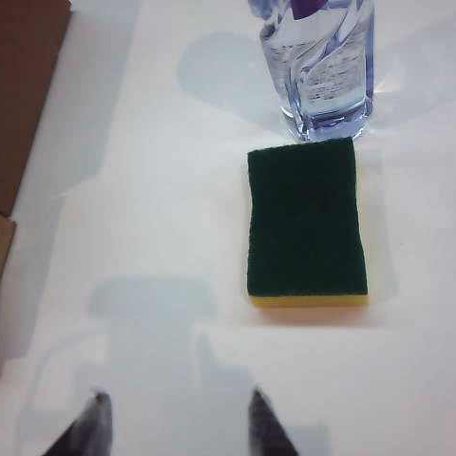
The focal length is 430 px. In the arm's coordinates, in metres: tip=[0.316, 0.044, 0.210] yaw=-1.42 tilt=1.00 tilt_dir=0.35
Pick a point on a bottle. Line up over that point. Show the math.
Bottle: pixel (321, 66)
Going straight down, the gripper lands at: (302, 412)
Error right in the picture ≈ 0.033 m
Error up in the picture ≈ 0.176 m
Picture right, in the arm's axes = (cos(yaw), sin(yaw)) = (cos(-1.42), sin(-1.42)) = (0.150, -0.989)
Picture up, in the arm's axes = (-sin(yaw), cos(yaw)) = (0.989, 0.150)
Move = error right × picture right + error up × picture up = 0.033 × (0.150, -0.989) + 0.176 × (0.989, 0.150) = (0.179, -0.006) m
Goal = tip + move = (0.316, 0.044) + (0.179, -0.006) = (0.495, 0.038) m
Distance to move = √(0.179² + (-0.006)²) = 0.179 m
Lined up before the move (within 0.02 m)? 0.179 ≥ 0.02, so no
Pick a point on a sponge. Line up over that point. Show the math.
Sponge: pixel (305, 221)
Going straight down, the gripper lands at: (302, 412)
Error right in the picture ≈ 0.012 m
Error up in the picture ≈ 0.107 m
Picture right, in the arm's axes = (cos(yaw), sin(yaw)) = (cos(-1.42), sin(-1.42)) = (0.150, -0.989)
Picture up, in the arm's axes = (-sin(yaw), cos(yaw)) = (0.989, 0.150)
Move = error right × picture right + error up × picture up = 0.012 × (0.150, -0.989) + 0.107 × (0.989, 0.150) = (0.108, 0.004) m
Goal = tip + move = (0.316, 0.044) + (0.108, 0.004) = (0.424, 0.048) m
Distance to move = √(0.108² + 0.004²) = 0.108 m
Lined up before the move (within 0.02 m)? 0.108 ≥ 0.02, so no
